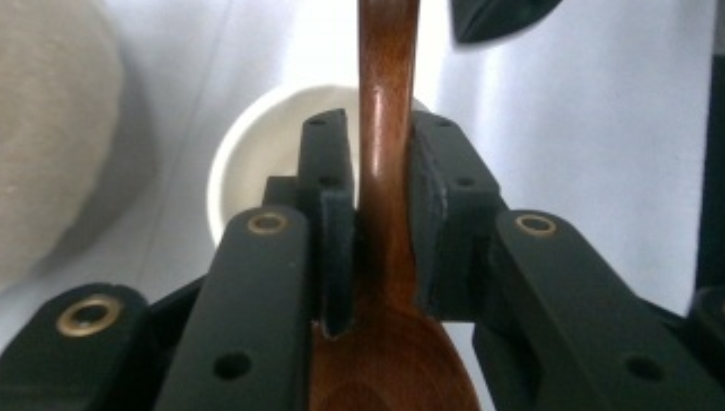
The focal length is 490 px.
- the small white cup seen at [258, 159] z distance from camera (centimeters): 13.0
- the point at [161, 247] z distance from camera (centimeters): 18.8
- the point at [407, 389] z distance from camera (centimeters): 9.5
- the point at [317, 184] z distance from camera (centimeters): 8.6
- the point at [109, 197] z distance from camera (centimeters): 19.2
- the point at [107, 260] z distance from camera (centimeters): 18.6
